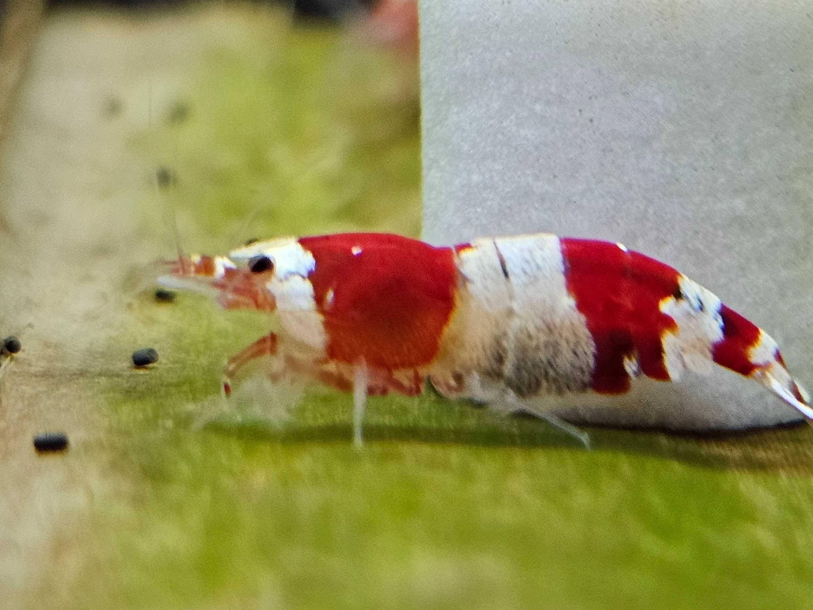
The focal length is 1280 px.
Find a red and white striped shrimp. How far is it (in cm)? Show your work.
Location: (483, 320)
Edges: (164, 282), (779, 352)
Apparent size = √((779 − 164)² + (352 − 282)²) = 619 px
True size ≈ 2.2 cm
Distance from the camera = focal length × true size ÷ apparent size = 1280 × 2.2 ÷ 619 = 4.5 cm
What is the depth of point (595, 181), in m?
0.049
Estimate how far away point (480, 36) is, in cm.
4.9
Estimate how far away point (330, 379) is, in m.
0.045
